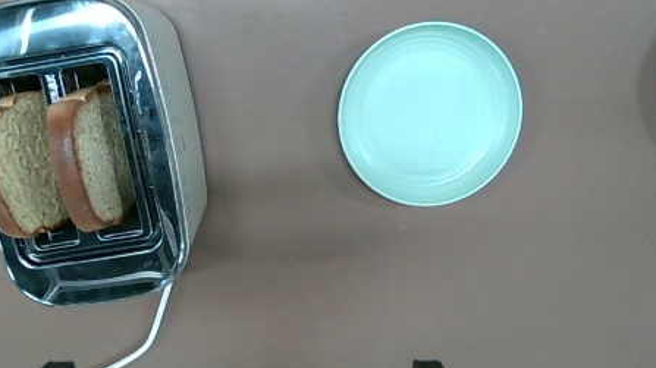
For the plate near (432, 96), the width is 20 cm.
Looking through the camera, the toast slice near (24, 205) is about 42 cm away.
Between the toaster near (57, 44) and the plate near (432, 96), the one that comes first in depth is the toaster.
